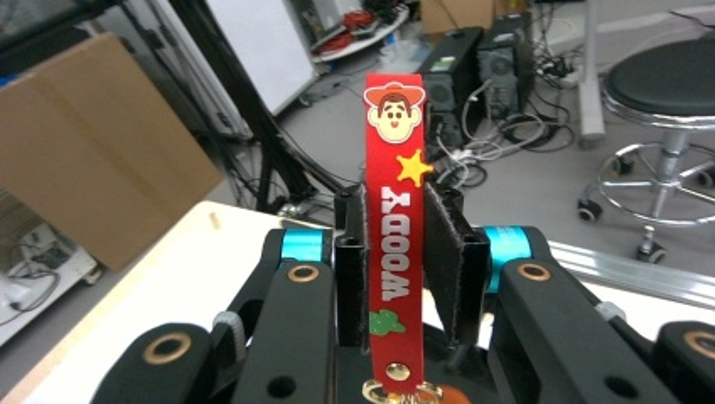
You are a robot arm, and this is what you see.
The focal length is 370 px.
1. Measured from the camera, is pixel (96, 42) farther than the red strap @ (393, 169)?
Yes
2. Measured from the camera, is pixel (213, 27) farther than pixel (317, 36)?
No
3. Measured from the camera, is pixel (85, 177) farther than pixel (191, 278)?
Yes
